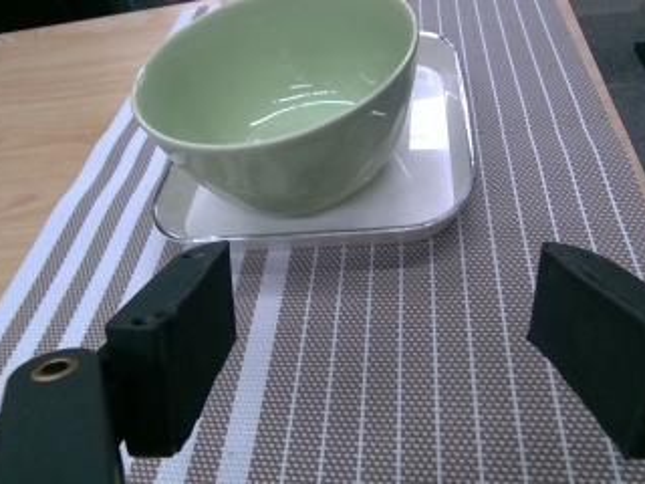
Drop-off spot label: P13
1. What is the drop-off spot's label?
It is P13.
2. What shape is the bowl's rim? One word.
Round
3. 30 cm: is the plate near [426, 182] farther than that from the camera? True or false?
false
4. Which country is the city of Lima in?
Lima is in Peru.
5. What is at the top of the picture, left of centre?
It is a glossy light green bowl.
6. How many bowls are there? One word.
One
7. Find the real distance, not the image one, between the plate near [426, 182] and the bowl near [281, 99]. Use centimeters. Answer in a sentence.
It's about 9.7 cm.
